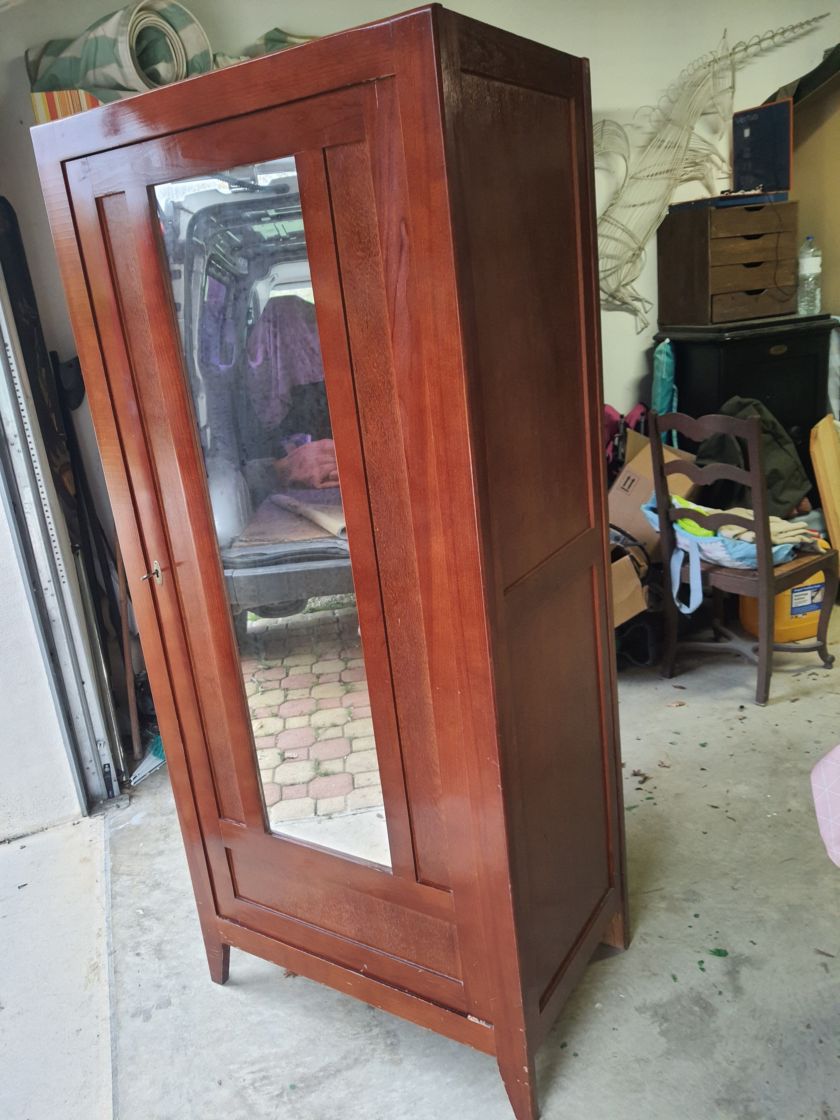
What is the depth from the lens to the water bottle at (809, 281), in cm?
338.5
